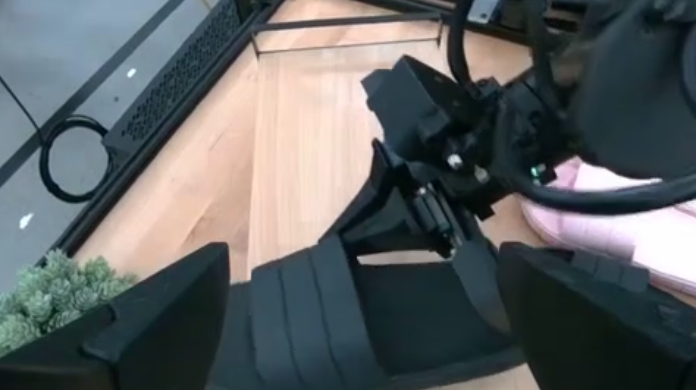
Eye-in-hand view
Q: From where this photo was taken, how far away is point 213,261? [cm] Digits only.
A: 9.3
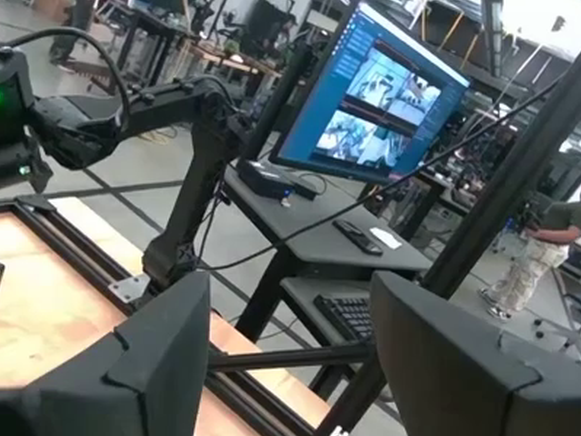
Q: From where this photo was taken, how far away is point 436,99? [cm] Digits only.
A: 140.9
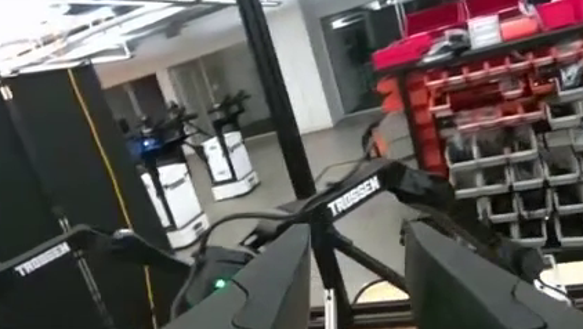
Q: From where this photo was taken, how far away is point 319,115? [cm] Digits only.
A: 607.4
